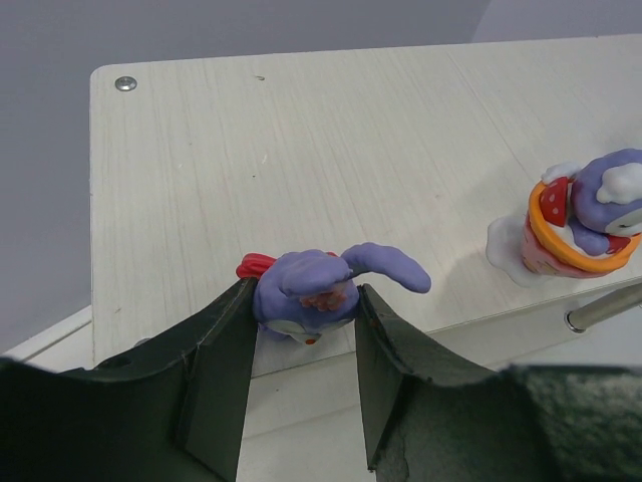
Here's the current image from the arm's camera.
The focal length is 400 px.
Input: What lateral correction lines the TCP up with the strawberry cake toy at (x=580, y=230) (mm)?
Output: 108 millimetres to the right or so.
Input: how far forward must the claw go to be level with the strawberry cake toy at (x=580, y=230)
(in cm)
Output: Around 2.3 centimetres to go.
